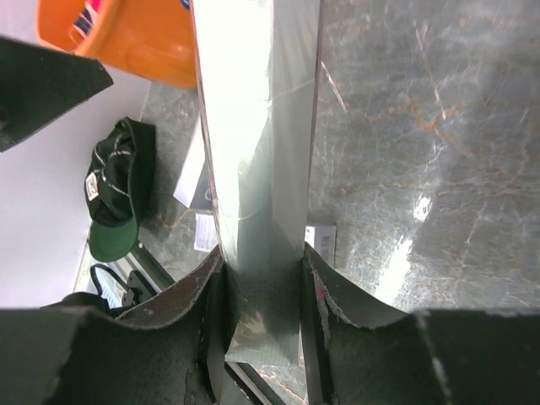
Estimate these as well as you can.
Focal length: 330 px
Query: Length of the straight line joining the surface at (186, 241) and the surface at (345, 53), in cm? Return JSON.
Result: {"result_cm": 31.2}
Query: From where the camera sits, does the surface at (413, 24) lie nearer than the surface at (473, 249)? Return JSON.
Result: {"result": false}
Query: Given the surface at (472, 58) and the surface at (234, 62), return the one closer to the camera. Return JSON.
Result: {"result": "surface at (234, 62)"}
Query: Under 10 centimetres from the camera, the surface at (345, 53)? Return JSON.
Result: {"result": false}
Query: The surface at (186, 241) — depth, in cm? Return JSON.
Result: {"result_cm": 46.5}
